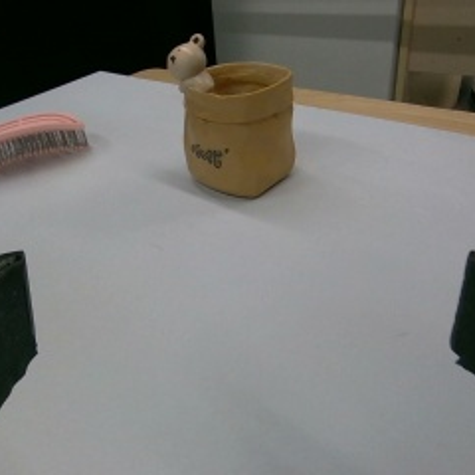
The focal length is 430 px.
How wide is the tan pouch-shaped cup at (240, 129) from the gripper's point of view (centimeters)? Approximately 7.6 centimeters
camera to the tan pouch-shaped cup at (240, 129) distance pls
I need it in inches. Approximately 11.1 inches
